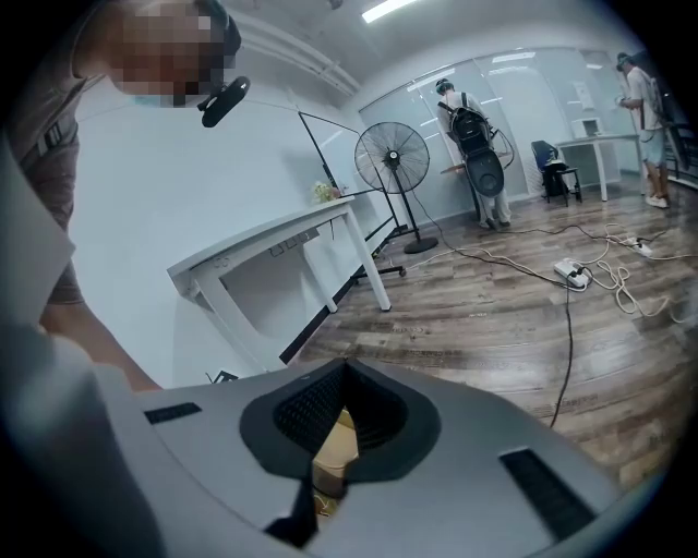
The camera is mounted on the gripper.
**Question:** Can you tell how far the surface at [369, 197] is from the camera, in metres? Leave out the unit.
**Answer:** 2.52

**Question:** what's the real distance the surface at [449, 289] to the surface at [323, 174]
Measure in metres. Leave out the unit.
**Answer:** 1.75

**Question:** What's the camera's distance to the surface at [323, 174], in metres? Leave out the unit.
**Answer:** 1.74

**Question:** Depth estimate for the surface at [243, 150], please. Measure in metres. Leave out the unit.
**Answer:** 1.00

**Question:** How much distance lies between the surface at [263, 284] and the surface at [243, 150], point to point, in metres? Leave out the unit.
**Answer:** 1.09

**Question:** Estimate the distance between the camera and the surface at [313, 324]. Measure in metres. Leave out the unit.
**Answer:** 1.30

